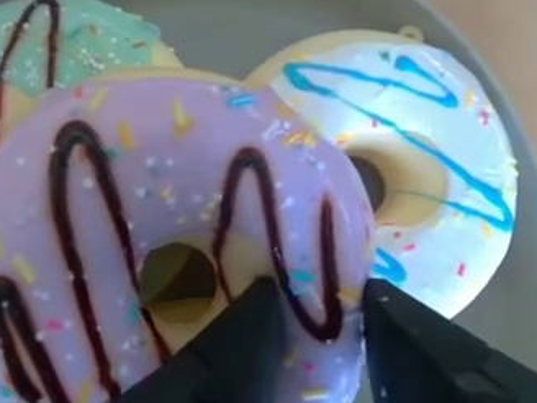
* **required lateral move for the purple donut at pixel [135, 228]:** left
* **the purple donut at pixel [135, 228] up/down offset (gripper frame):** up by 2 centimetres
